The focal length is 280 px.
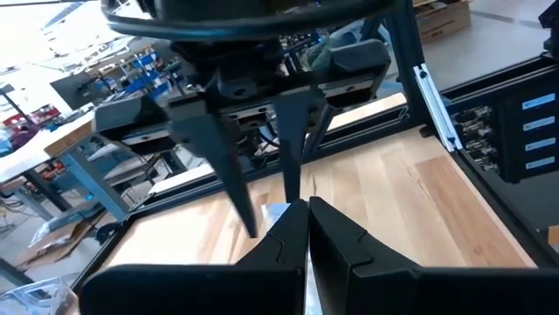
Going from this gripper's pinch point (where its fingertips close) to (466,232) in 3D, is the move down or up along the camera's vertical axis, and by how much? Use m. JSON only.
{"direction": "down", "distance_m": 0.063}

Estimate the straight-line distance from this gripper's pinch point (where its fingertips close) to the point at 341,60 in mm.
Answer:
102

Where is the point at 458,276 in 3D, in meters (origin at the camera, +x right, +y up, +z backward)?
(0.022, -0.014, -0.035)

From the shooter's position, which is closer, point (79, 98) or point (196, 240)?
point (196, 240)

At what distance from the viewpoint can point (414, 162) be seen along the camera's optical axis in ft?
1.50

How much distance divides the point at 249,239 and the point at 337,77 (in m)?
0.37

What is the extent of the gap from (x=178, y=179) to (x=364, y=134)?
557mm

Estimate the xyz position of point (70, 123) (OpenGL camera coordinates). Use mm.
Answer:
(-1175, 200, -1562)

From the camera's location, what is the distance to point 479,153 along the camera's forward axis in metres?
0.55

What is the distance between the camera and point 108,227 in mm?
721

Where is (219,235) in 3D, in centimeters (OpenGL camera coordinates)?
(-11.5, -14.2, -52.9)

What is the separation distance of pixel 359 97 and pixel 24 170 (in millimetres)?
1606

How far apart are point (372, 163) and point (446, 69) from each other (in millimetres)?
2490

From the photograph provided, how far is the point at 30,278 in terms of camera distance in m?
1.89

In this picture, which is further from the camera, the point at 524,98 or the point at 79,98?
the point at 79,98

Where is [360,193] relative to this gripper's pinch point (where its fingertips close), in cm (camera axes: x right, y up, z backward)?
(11.7, -3.5, -34.4)

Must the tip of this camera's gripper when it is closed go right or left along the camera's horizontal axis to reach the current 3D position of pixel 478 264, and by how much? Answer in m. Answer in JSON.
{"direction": "right", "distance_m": 0.190}

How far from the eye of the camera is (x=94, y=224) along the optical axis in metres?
1.94

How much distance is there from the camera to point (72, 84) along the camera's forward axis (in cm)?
367.0

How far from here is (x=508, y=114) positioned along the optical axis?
0.49m

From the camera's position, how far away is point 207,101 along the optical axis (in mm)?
175

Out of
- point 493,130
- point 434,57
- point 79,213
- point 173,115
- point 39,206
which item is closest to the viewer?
point 173,115

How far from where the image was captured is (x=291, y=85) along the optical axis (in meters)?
0.17

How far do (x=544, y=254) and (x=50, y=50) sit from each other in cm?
484.4

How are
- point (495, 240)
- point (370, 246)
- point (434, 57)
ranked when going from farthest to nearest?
point (434, 57) > point (495, 240) > point (370, 246)

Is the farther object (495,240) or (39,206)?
(39,206)

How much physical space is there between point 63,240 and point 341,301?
2504mm
